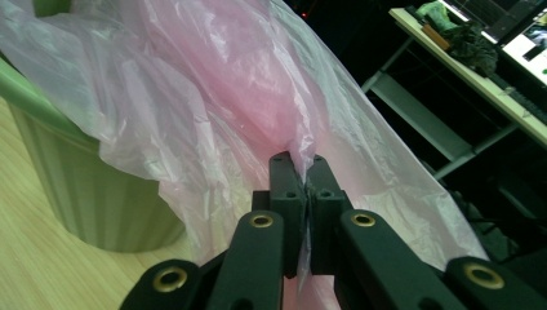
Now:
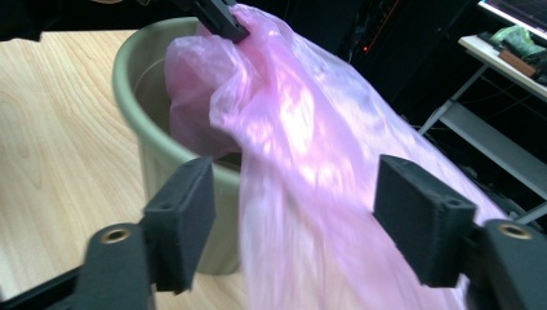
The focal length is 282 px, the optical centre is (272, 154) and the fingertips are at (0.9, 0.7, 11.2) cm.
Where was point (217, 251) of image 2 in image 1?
[132, 229]
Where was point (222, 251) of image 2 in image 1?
[139, 226]
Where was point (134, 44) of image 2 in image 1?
out of view
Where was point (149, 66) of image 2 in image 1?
out of view
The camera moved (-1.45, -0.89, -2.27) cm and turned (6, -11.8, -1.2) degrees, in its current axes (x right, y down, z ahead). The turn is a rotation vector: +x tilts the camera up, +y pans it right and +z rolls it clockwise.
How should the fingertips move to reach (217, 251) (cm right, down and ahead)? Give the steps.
Match in image 1: (132, 229)
Lens distortion: small
Without the rotation = (132, 229) rotated by (-6, 11.8, 1.2) degrees = (194, 252)
Parallax in x = 194 - 217 = -23 px
Pixels from centre = 194 - 272 = -78 px
Depth = (focal length × move right - pixels from centre × move ahead) / parallax = (282 × (-1.45) - (-78) × (-2.27)) / (-23) = (-408.9 - 177.06) / (-23) = -585.96 / (-23) = 25.5 cm
Right of the camera = (x - centre x) × depth / focal length = (217 - 272) × 25.5 / 282 = -5.0 cm
Down from the camera = (y - centre y) × depth / focal length = (251 - 154) × 25.5 / 282 = 8.8 cm
From the fingertips = (right, down, depth) - fingertips = (-5.0, 8.8, 25.5) - (0.9, 0.7, 11.2) = (-5.9, 8.1, 14.3) cm
Would the fingertips close on that exact spot? no
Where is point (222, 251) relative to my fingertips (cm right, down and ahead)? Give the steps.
Match in image 1: (139, 226)
Lens distortion: small
Without the rotation = (139, 226) rotated by (-6, 11.8, 1.2) degrees = (200, 250)
Parallax in x = 200 - 222 = -22 px
Pixels from centre = 200 - 272 = -72 px
Depth = (focal length × move right - pixels from centre × move ahead) / parallax = (282 × (-1.45) - (-72) × (-2.27)) / (-22) = (-408.9 - 163.44) / (-22) = -572.34 / (-22) = 26.0 cm
Right of the camera = (x - centre x) × depth / focal length = (222 - 272) × 26.0 / 282 = -4.6 cm
Down from the camera = (y - centre y) × depth / focal length = (251 - 154) × 26.0 / 282 = 8.9 cm
From the fingertips = (right, down, depth) - fingertips = (-4.6, 8.9, 26.0) - (0.9, 0.7, 11.2) = (-5.5, 8.2, 14.8) cm
Would the fingertips close on that exact spot? no
